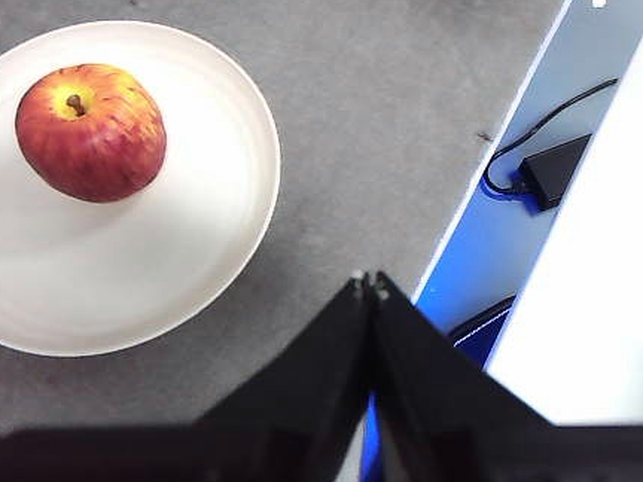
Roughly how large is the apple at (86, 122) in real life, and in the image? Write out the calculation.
True span ≈ 7.3 cm
Edges: (59, 68), (123, 196)
Span in the image = sqrt((123 - 59)^2 + (196 - 68)^2) = 143 px
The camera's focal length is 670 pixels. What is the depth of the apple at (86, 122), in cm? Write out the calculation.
Depth = focal length * true span / span in the image = 670 * 7.3 / 143 = 34.2 cm
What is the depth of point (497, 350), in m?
0.366
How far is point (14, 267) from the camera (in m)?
0.374
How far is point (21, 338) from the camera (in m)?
0.349
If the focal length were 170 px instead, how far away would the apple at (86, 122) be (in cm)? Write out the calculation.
Depth = focal length * true span / span in the image = 170 * 7.3 / 143 = 8.7 cm
